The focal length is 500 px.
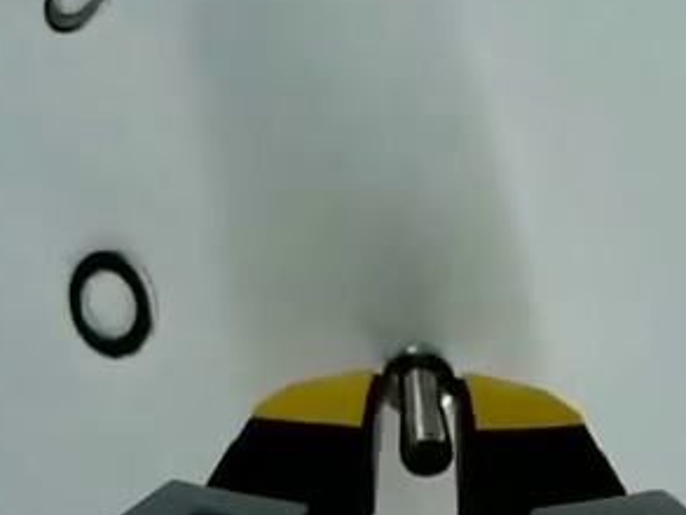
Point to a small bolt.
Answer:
(424, 429)

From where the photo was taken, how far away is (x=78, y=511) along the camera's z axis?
0.519 ft

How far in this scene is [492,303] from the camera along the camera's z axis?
5.44 inches

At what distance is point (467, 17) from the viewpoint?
0.448 feet

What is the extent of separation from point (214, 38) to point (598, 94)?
12.4 centimetres

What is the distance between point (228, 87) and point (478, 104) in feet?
0.254

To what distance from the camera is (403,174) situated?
0.140 metres

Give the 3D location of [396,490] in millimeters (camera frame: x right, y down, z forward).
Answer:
(15, 73, 143)

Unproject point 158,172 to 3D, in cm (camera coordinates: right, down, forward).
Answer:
(-5.9, -2.5, 14.9)

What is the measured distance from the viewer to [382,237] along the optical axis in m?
0.141

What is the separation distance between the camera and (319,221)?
0.143 metres

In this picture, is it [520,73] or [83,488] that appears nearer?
[520,73]

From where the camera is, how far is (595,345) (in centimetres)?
13.5

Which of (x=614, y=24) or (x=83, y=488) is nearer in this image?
(x=614, y=24)

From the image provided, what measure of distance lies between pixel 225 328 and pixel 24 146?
10.4 cm

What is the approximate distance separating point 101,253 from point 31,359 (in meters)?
0.055

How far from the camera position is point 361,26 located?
0.461 ft
